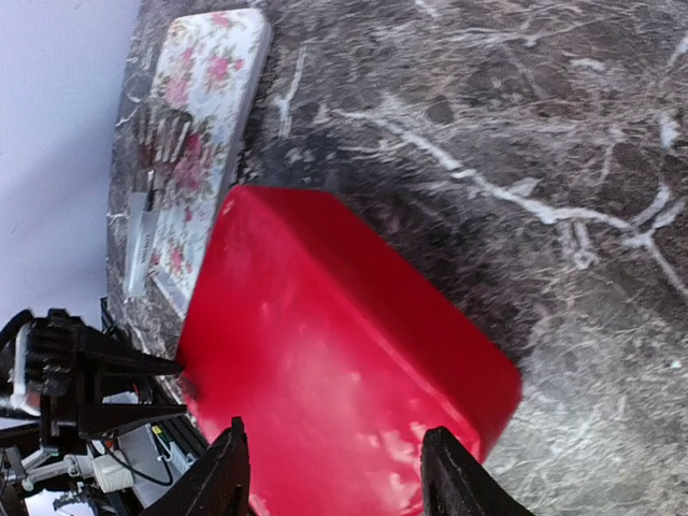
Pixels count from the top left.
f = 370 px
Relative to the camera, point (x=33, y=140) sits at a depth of 471 millimetres.
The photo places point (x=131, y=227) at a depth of 376 millimetres.
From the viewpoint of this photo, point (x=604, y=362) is 130 millimetres away.
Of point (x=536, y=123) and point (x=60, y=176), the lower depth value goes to point (x=536, y=123).
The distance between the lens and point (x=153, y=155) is 352 millimetres.
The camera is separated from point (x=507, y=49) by 148 millimetres.
